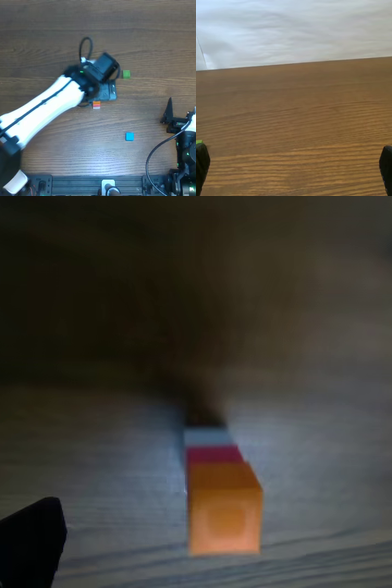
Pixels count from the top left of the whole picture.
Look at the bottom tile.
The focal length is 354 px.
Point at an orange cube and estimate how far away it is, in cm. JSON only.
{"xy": [222, 510], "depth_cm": 13.0}
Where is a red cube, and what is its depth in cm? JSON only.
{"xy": [214, 455], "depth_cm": 16.6}
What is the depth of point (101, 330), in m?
0.183
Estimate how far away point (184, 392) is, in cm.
19.6
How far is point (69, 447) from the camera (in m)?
0.193
